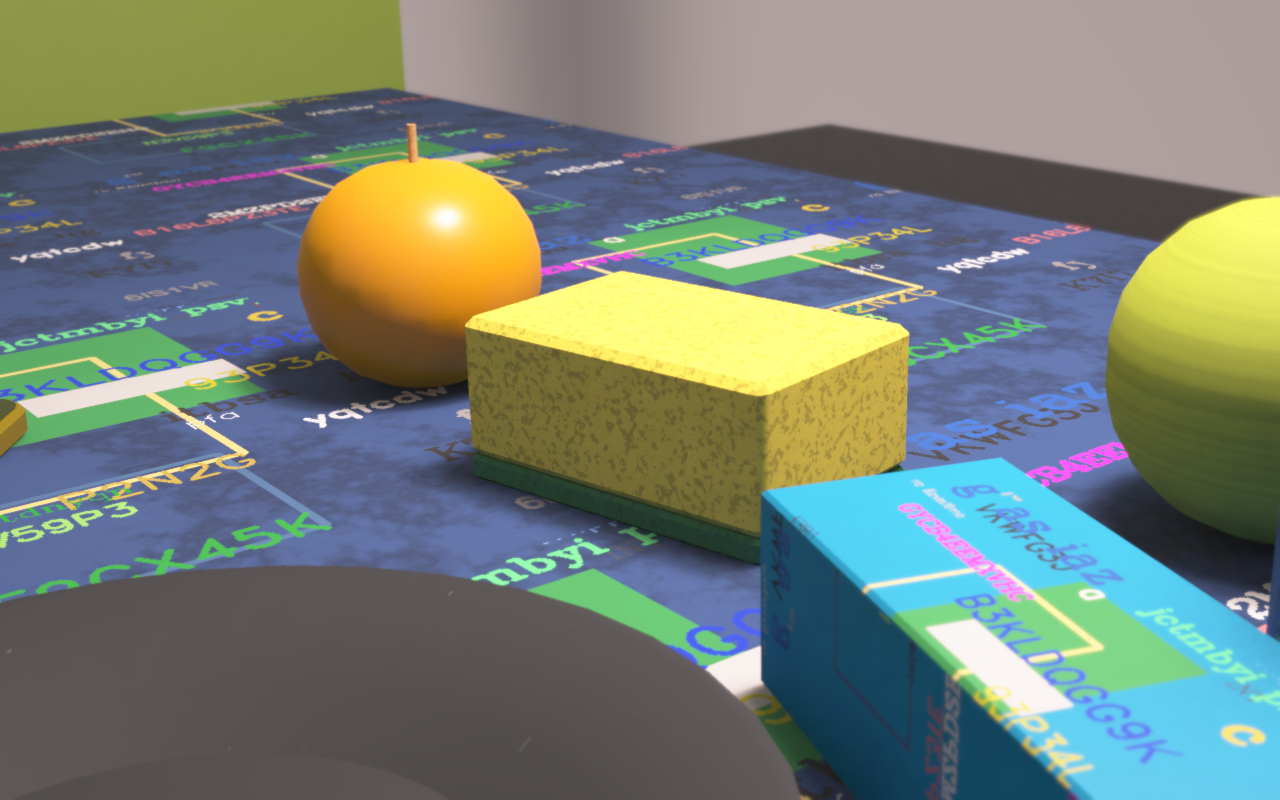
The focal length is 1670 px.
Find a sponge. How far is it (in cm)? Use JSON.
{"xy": [681, 403], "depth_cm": 34.6}
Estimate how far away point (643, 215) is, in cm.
66.9
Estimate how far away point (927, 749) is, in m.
0.232
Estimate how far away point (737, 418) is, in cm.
33.7
